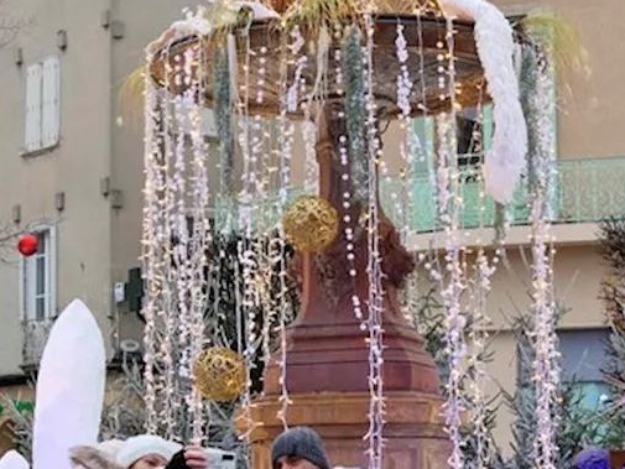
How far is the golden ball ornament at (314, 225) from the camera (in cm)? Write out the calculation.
Edge pixels: (310, 195), (310, 255)
Physical size ≈ 30.1 cm
Apparent size = 255 - 195 = 60 px
Focal length ≈ 1610 px
Distance from the camera = focal length * physical size / apparent size = 1610 * 30.1 / 60 = 807.7 cm
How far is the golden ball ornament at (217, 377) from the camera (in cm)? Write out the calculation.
Edge pixels: (192, 374), (248, 374)
Physical size ≈ 28.2 cm
Apparent size = 248 - 192 = 56 px
Distance from the camera = focal length * physical size / apparent size = 1610 * 28.2 / 56 = 810.8 cm
